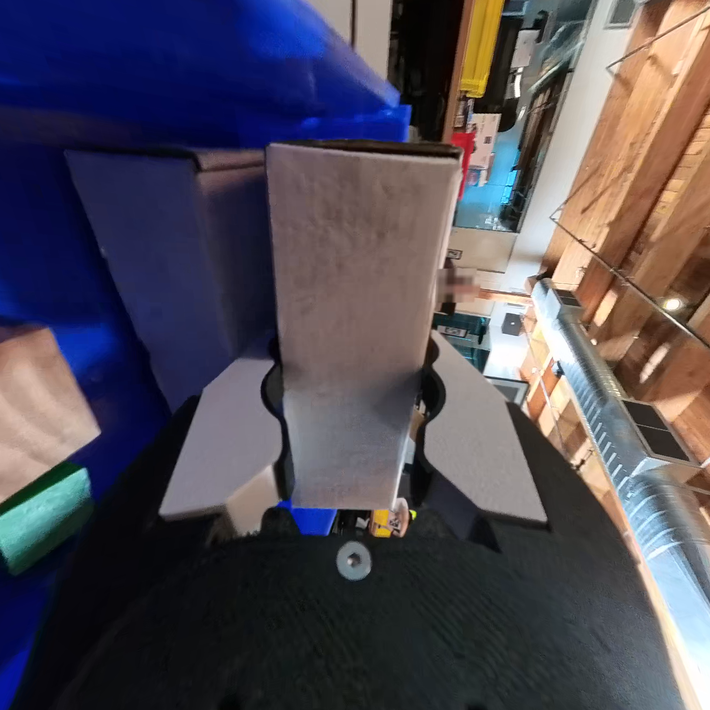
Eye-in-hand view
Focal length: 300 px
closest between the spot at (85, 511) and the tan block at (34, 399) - The tan block at (34, 399).
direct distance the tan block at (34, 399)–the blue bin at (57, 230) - 2.7 in.
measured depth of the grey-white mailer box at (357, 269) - 3.7 in.
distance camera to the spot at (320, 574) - 1.9 in.
